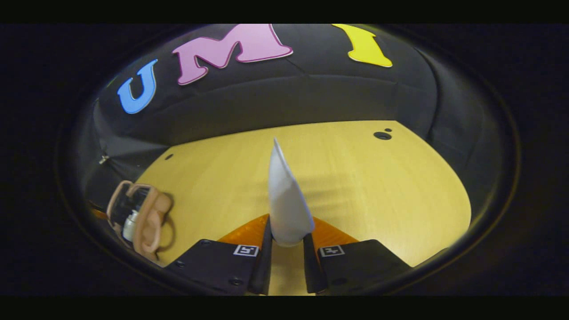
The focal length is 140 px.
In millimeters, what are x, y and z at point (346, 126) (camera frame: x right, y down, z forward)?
(208, -168, 396)

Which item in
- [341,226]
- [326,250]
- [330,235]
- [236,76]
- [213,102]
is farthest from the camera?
[213,102]

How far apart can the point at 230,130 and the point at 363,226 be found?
0.560m

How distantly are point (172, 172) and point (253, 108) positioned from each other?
41.2 cm

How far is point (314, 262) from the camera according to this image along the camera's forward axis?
6.2 cm

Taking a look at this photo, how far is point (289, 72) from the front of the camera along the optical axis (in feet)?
0.975

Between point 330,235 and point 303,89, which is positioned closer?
point 330,235

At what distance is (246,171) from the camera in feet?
0.954

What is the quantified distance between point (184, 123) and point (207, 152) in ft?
0.852

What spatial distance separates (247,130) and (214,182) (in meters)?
0.305

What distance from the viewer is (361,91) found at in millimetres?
322

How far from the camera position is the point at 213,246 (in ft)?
0.214

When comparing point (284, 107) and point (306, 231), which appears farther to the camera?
point (284, 107)

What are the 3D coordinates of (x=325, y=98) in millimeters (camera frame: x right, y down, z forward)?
(137, -279, 376)

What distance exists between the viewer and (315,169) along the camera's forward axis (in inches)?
10.26

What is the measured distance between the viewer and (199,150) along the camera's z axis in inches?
17.63

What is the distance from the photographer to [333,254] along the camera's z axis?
2.46 inches

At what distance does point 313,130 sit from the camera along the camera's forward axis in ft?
1.336

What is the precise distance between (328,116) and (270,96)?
0.735ft

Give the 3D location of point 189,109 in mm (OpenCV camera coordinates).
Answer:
(-396, -290, 377)

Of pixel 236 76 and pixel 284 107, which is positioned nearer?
pixel 236 76

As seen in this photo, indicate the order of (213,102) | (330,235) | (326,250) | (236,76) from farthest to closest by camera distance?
(213,102) > (236,76) > (330,235) > (326,250)

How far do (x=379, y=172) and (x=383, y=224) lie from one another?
131 millimetres
